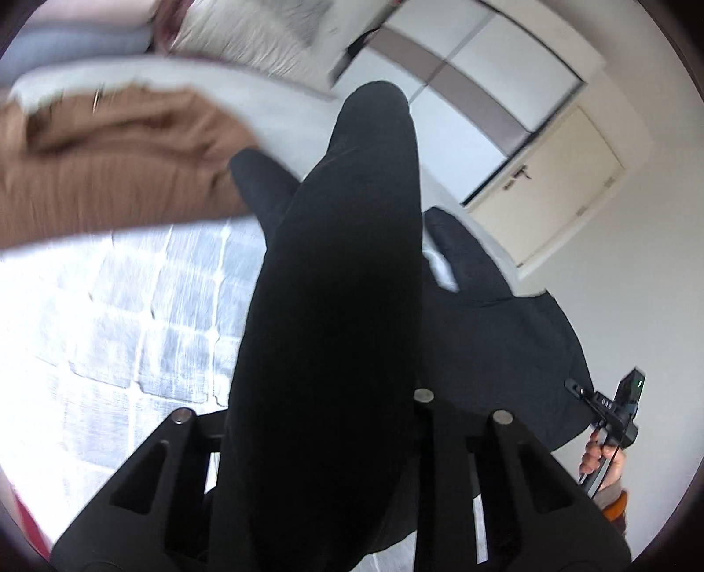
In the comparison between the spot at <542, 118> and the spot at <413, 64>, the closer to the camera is the spot at <542, 118>.
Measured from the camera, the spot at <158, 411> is 16 cm away.
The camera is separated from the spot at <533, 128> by 146 cm.
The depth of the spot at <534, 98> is 134 cm.
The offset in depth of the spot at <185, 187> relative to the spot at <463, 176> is -160 cm.
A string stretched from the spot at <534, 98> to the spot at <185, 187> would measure 237 cm.
